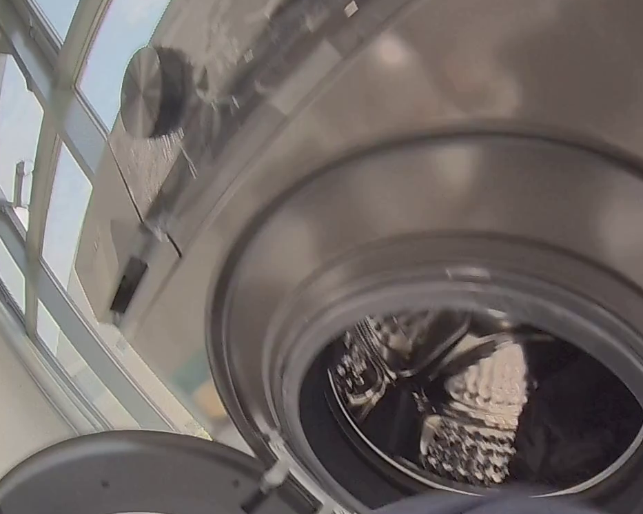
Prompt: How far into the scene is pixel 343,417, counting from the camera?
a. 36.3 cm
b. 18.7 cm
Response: a

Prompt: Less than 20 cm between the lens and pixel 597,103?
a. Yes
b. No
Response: a

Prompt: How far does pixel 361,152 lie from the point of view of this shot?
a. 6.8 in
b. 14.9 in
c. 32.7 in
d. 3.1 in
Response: a

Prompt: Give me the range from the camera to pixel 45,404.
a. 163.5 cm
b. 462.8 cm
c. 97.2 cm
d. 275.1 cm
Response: d

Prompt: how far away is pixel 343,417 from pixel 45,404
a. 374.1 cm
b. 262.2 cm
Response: a

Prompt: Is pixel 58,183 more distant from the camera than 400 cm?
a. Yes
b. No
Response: b

